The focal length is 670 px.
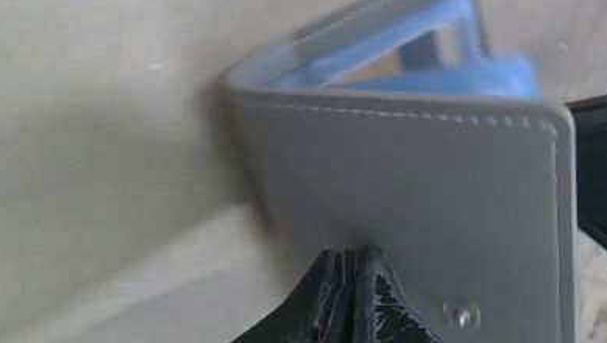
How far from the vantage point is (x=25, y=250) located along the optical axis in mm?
146

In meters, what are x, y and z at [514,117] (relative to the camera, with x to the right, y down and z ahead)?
(0.035, -0.009, 0.109)

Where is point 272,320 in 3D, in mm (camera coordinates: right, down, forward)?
(-4, 22, 101)

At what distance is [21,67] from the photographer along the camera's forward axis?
13.6 centimetres

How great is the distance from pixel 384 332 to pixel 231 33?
88 mm

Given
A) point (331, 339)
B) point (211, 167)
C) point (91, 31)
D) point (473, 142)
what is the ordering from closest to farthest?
point (331, 339) < point (473, 142) < point (91, 31) < point (211, 167)

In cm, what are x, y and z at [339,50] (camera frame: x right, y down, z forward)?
(1.0, -3.1, 17.3)

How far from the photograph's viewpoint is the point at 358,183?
0.140m

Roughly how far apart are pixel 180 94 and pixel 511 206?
7.8 centimetres

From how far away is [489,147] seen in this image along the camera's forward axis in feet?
0.376

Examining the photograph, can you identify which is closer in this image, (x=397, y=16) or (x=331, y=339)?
(x=331, y=339)

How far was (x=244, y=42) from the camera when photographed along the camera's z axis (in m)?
0.159

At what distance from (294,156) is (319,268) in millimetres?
32

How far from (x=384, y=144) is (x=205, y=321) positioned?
74mm

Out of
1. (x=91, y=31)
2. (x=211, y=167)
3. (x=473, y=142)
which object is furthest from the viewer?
(x=211, y=167)

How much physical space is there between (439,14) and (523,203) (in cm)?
8.8

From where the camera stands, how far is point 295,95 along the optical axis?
140 mm

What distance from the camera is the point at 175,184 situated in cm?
16.0

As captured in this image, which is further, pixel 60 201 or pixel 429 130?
pixel 60 201

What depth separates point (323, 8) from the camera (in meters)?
0.168

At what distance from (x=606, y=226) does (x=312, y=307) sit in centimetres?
9.0

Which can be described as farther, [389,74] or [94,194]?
[389,74]

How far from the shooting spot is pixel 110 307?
0.160 m
